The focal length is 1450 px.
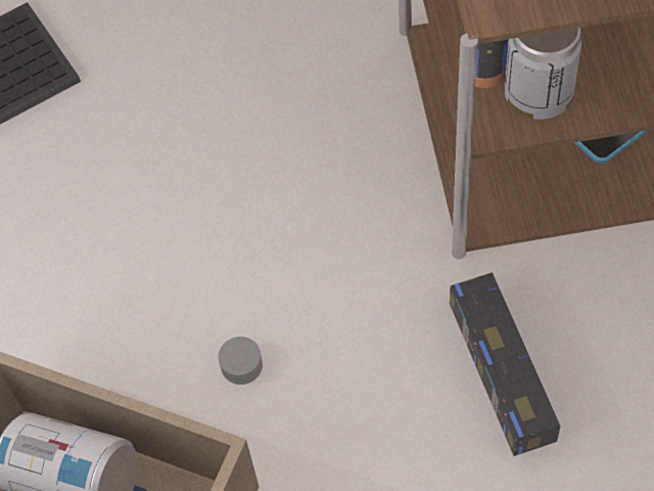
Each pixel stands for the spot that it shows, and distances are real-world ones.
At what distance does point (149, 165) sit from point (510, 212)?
393 mm

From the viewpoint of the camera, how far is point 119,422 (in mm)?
1356

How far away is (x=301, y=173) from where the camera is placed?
156.7 centimetres

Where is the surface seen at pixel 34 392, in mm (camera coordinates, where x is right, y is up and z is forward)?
(-277, -139, 1377)

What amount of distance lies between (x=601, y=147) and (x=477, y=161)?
0.131 meters

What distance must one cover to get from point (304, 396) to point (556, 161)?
1.229 feet

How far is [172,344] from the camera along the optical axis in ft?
4.834

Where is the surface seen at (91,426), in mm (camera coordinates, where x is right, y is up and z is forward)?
(-226, -173, 1398)

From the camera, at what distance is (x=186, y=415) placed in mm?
1434

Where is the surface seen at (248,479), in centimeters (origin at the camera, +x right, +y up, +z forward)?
(-7.2, -21.6, 134.4)

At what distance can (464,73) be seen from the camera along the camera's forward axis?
122.6cm

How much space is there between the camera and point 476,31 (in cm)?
120.1

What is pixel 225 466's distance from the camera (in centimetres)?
127.7

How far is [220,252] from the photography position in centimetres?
152.4

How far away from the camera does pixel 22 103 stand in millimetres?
1616

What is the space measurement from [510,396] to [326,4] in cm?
54.5
